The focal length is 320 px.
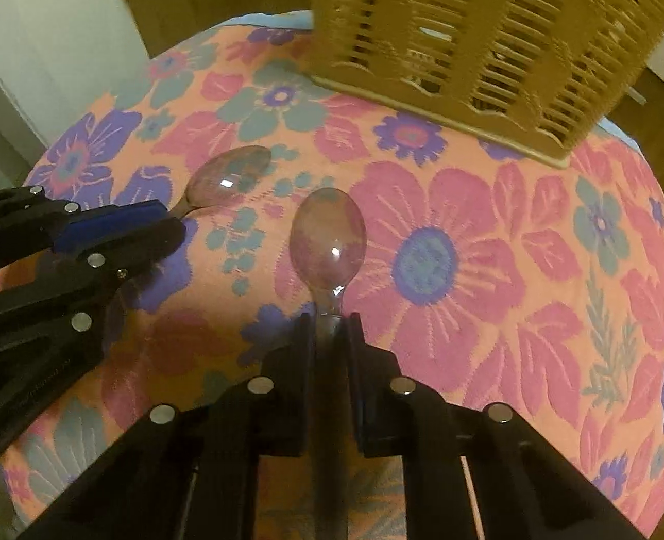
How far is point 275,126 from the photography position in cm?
16.7

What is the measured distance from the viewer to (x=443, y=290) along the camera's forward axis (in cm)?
13.7

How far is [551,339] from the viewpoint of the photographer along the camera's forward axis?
0.421ft

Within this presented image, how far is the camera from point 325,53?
0.16 meters

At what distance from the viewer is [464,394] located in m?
0.12

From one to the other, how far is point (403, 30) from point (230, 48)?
14.9 cm

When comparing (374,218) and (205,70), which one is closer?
(374,218)

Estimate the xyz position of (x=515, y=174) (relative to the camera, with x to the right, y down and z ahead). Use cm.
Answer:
(10.9, -5.5, 15.9)

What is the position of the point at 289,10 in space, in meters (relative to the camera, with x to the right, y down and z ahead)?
(-0.054, -0.327, 0.300)

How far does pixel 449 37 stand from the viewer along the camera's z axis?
12.1 centimetres

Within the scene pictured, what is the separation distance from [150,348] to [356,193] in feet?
0.41

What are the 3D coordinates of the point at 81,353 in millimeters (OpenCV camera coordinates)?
(-75, 27, 70)

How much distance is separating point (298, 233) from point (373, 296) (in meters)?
0.04

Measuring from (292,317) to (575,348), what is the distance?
0.477ft

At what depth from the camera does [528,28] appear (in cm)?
9.2

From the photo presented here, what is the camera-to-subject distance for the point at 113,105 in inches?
7.07

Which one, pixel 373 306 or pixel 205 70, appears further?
pixel 205 70

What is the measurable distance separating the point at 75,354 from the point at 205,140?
0.14 metres

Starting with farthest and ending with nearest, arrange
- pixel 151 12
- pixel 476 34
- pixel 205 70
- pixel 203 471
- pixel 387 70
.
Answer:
1. pixel 151 12
2. pixel 205 70
3. pixel 387 70
4. pixel 476 34
5. pixel 203 471

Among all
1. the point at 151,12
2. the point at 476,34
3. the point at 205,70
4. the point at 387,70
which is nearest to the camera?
the point at 476,34

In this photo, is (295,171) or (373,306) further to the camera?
(295,171)

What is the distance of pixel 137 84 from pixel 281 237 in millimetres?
191

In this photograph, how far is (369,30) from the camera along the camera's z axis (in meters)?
0.13
